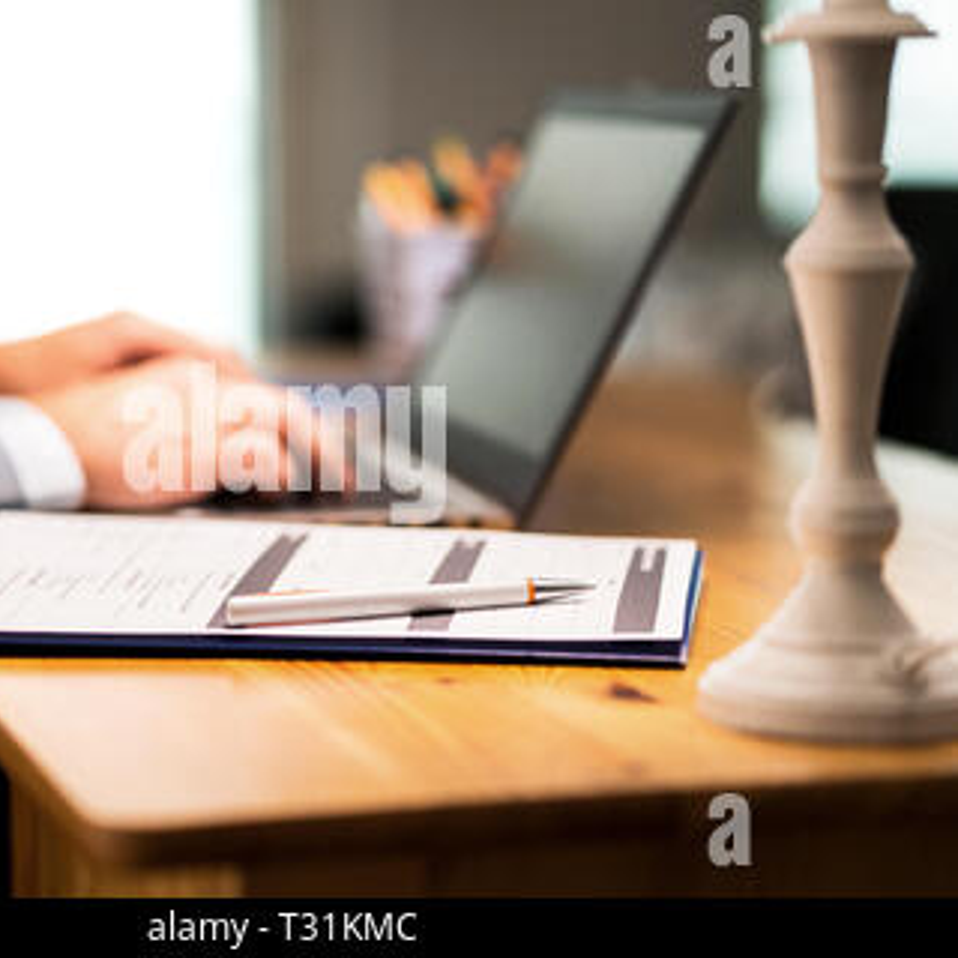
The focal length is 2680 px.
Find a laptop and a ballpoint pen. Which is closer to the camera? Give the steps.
Laptop: at (534, 309), depth ~ 126.7 cm
Ballpoint pen: at (393, 600), depth ~ 91.4 cm
Comparison: 91.4 < 126.7
Answer: ballpoint pen
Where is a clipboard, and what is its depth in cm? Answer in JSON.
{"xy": [261, 555], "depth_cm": 99.4}
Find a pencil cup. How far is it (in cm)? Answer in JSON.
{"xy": [408, 279], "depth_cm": 184.5}
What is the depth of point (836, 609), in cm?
83.1
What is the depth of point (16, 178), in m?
2.502
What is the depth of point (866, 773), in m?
0.794
